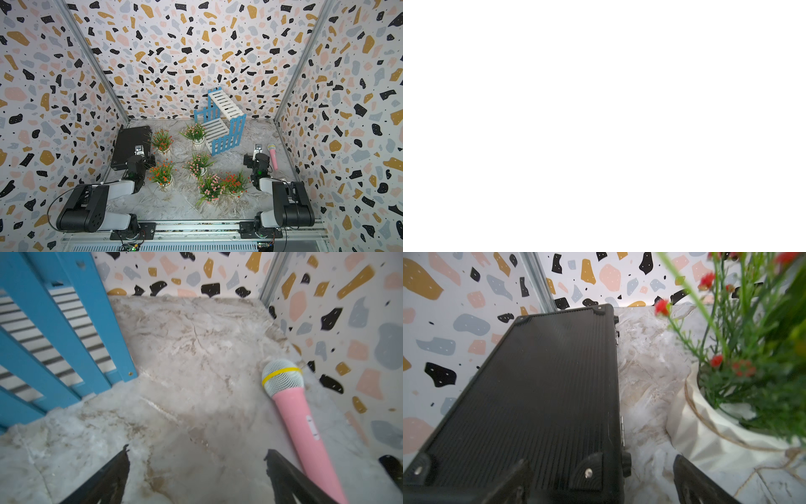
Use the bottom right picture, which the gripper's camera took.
Q: My fingers need to get to the black case at pixel (x=534, y=394). Left or right, up or down, forward or back, by how much each? Give it in millimetres.
A: Left 78mm, then up 4mm, then forward 77mm.
